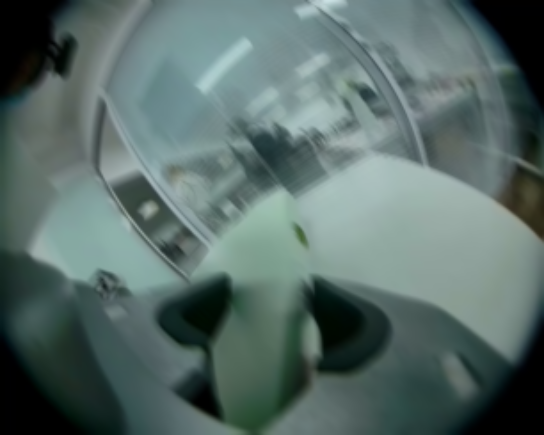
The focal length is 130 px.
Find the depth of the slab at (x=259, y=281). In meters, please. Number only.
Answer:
0.069
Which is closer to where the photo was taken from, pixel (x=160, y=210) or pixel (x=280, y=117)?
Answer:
pixel (x=280, y=117)
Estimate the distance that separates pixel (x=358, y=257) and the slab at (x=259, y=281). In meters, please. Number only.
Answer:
0.136
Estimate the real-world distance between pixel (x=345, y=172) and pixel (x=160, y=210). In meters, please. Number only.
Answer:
3.767
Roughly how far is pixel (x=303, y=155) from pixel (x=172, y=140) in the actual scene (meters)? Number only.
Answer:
0.577
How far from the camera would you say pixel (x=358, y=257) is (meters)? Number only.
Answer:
0.139
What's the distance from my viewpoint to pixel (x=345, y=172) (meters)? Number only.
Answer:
0.348
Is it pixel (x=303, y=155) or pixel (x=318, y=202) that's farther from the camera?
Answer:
pixel (x=303, y=155)
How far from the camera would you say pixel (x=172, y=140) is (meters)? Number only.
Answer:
0.448
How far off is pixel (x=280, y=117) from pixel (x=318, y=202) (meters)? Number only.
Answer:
0.306
